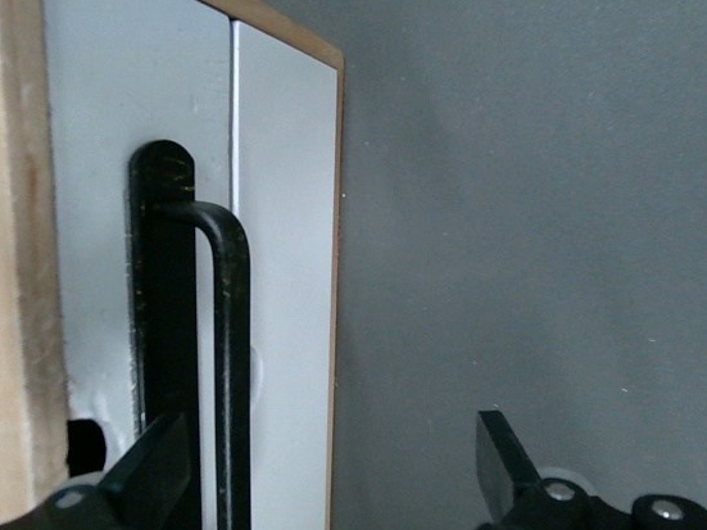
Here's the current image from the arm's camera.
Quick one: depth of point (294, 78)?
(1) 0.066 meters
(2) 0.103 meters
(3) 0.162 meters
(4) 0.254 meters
4
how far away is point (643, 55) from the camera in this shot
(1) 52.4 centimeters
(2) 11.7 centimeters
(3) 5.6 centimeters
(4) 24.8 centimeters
4
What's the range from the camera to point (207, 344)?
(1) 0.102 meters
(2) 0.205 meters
2
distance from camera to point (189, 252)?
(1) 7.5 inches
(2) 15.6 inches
1
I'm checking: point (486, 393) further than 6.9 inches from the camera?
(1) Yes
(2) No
1
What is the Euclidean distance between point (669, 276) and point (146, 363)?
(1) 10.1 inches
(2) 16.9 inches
1
